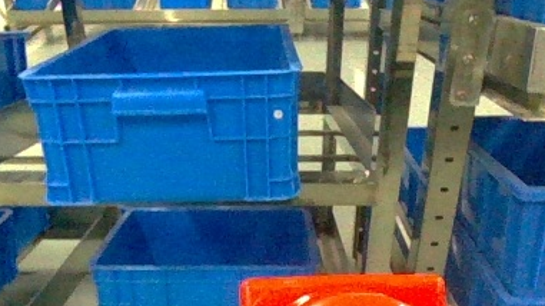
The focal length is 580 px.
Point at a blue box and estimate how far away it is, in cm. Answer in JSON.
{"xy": [169, 113], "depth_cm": 65.0}
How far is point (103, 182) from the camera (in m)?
0.703
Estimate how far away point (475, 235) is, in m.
0.975
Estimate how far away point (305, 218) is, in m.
1.292
